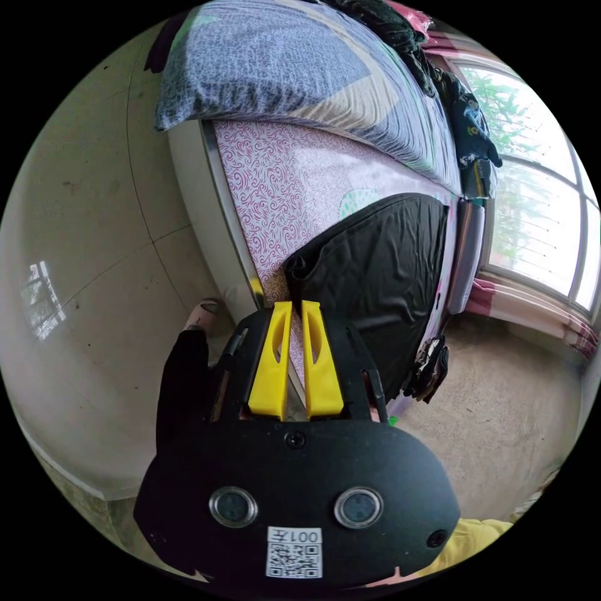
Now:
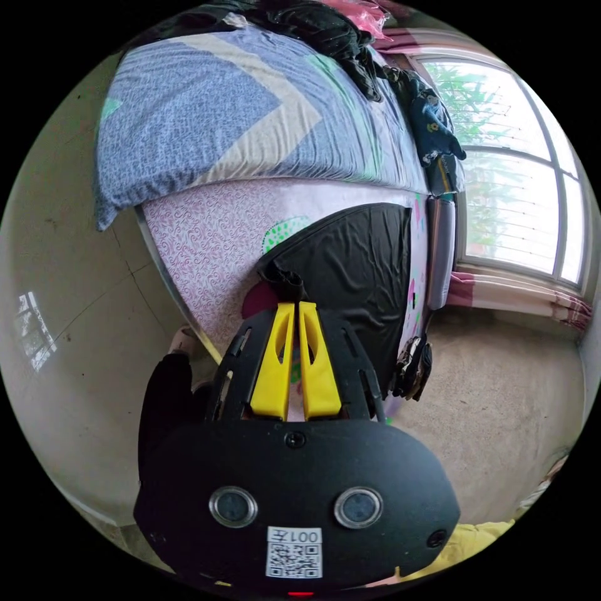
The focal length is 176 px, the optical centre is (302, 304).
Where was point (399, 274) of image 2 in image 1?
[432, 271]
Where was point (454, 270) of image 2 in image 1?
[476, 276]
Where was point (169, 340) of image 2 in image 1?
[187, 315]
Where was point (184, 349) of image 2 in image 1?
[201, 325]
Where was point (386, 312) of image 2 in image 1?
[418, 307]
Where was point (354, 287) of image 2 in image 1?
[401, 275]
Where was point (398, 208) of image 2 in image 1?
[439, 204]
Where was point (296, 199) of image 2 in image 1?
[369, 170]
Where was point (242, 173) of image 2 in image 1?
[340, 122]
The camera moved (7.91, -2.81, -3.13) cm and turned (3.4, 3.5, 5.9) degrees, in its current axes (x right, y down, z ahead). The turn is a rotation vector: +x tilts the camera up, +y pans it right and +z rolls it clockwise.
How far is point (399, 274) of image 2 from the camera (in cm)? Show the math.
Match in image 1: (432, 271)
Lens distortion: too large to triangulate
Estimated depth ≈ 70.2 cm
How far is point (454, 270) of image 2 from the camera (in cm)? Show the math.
Match in image 1: (476, 276)
Lens distortion: too large to triangulate
Estimated depth ≈ 147.7 cm
